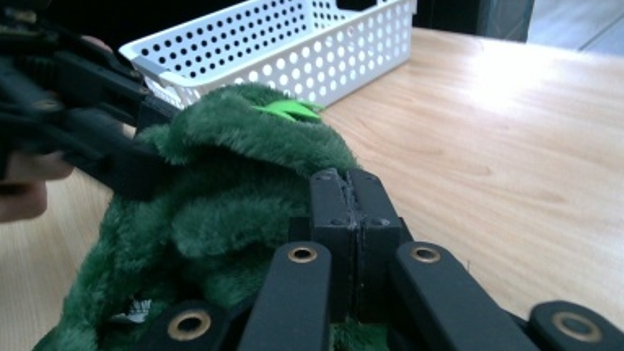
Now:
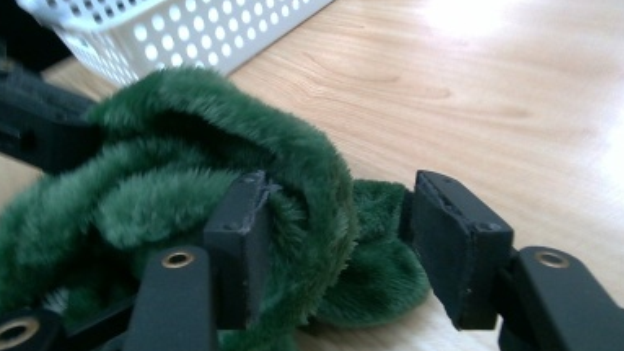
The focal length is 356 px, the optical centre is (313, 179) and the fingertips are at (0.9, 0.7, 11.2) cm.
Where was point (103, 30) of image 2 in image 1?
[194, 85]
